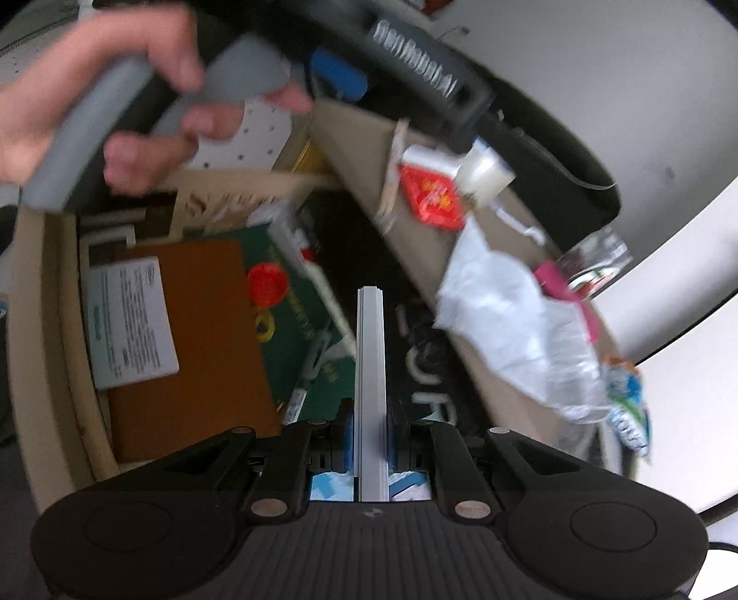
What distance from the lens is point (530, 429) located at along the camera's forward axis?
0.186 metres

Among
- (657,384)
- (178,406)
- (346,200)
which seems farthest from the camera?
(657,384)

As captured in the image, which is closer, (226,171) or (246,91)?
(246,91)

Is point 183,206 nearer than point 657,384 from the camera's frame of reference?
Yes

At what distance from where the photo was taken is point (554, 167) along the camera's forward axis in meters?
0.957

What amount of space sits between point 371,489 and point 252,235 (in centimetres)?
22.7

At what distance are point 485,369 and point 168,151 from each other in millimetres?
203

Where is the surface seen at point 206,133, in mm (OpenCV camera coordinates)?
(-75, -90, 127)

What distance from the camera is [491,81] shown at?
5.248ft

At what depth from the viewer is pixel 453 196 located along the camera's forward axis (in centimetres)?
27.3

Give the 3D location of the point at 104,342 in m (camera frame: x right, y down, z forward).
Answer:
(-0.159, 0.009, 0.161)

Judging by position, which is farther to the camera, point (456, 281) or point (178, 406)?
point (456, 281)

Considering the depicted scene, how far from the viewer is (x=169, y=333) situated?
18.5 centimetres

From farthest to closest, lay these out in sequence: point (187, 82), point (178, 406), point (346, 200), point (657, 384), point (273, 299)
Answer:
1. point (657, 384)
2. point (346, 200)
3. point (273, 299)
4. point (178, 406)
5. point (187, 82)

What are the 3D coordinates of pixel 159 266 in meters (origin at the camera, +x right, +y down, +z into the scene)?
(-0.144, -0.042, 0.202)

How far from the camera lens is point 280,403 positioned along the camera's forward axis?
209 millimetres

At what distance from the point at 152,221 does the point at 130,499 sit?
10.32 inches

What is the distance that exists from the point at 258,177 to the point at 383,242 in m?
0.125

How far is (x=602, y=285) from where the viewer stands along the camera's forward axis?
0.390 meters

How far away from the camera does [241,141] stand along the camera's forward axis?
0.949m

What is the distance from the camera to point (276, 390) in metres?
0.212

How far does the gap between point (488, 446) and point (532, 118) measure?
1829 mm

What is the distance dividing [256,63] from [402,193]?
0.516 feet
